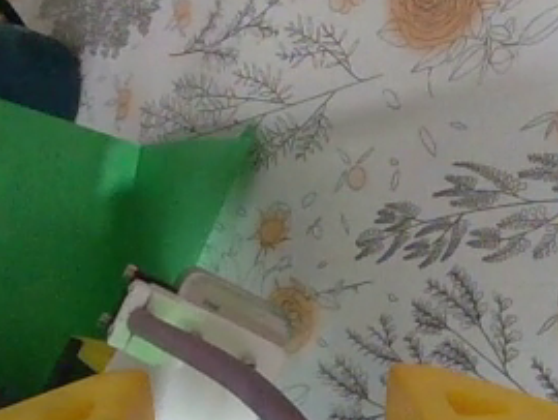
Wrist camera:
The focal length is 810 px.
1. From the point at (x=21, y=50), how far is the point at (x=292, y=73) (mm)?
176 mm
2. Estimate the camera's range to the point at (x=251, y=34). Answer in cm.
37.3 cm
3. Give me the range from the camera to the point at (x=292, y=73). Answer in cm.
35.2 cm
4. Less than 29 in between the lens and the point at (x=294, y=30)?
Yes
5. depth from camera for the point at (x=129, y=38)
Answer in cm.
44.1 cm
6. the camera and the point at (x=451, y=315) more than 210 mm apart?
Yes
